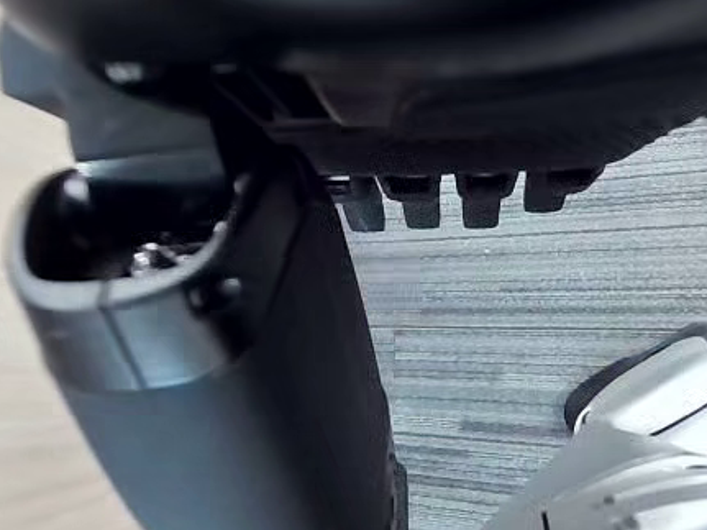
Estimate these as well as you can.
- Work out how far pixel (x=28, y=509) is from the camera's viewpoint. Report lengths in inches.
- That's 13.6in.
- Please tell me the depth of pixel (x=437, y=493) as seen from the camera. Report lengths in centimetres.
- Around 58.5cm.
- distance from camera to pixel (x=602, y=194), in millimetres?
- Looks like 555mm.
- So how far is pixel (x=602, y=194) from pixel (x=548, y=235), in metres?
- Roughly 0.078m in a straight line.
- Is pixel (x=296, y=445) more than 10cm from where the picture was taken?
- No.
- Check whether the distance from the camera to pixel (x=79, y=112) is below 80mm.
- Yes.
